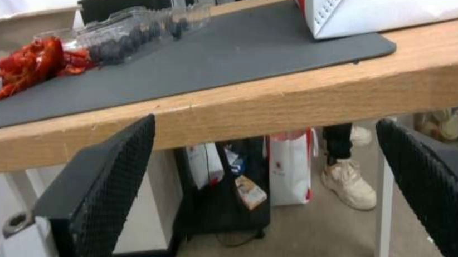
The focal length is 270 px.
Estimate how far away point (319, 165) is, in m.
1.51
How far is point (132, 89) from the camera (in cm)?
24.3
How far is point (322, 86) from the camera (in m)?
0.17
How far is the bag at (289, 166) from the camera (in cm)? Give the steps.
Actual size ≈ 19.8 cm
Edges: (269, 168), (310, 166)
Size in pixels = √((310 - 269)² + (168 - 166)²) = 41 px
Distance = focal length × actual size / size in pixels = 270 × 19.8 / 41 = 130.4 cm
